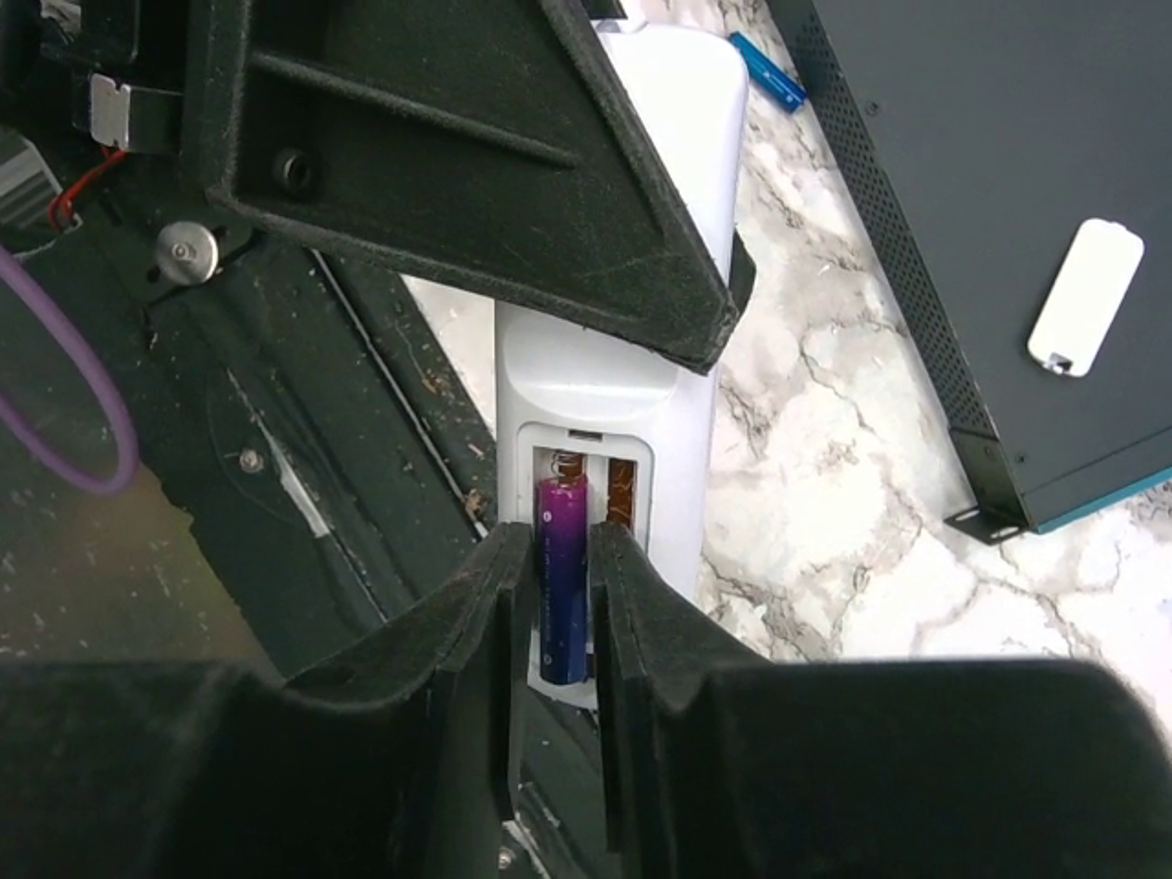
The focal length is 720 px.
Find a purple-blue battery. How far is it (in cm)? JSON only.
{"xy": [563, 499], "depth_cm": 14.2}
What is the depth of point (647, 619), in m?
0.091
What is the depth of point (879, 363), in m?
0.335
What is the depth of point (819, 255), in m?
0.330
